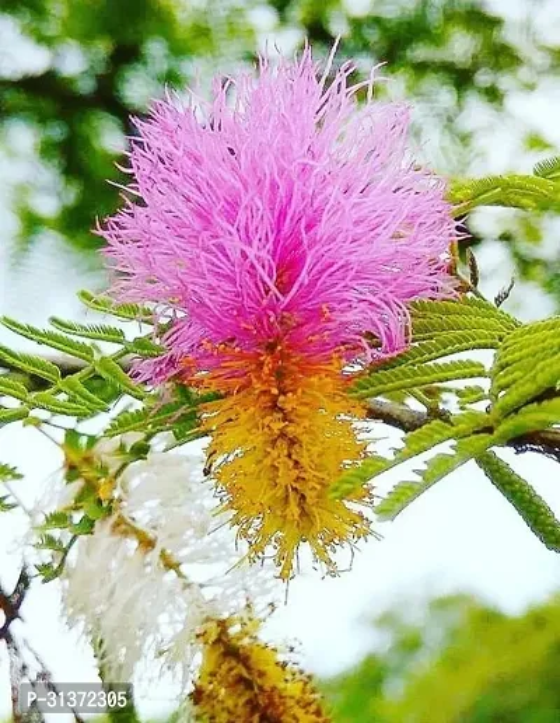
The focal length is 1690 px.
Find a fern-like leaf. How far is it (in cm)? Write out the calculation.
Location: (416, 377)
Endpoints: (352, 387), (483, 366)
Apparent span = √((483 - 352)² + (387 - 366)²) = 133 px
True span ≈ 1.6 cm
Depth = focal length × true span / apparent span = 1690 × 1.6 / 133 = 20.3 cm
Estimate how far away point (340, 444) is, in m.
0.201
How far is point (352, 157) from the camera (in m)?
0.209
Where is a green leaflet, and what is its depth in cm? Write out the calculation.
Location: (410, 449)
Endpoints: (331, 491), (482, 412)
Apparent span = √((482 - 331)² + (491 - 412)²) = 170 px
True span ≈ 1.8 cm
Depth = focal length × true span / apparent span = 1690 × 1.8 / 170 = 17.9 cm
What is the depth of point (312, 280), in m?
0.201
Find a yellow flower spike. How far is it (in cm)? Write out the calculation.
Location: (286, 454)
Endpoints: (261, 353), (331, 572)
Apparent span = √((331 - 261)² + (572 - 353)²) = 230 px
True span ≈ 2.7 cm
Depth = focal length × true span / apparent span = 1690 × 2.7 / 230 = 19.8 cm
